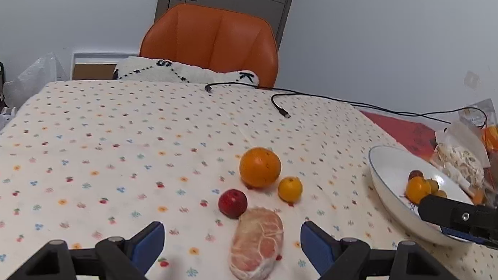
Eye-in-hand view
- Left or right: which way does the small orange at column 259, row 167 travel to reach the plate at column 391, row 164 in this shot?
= right
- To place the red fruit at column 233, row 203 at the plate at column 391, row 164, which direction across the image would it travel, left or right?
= right
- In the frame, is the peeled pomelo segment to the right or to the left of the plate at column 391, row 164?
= left
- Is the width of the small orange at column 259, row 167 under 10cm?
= yes
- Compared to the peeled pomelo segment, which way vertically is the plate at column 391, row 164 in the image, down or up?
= up
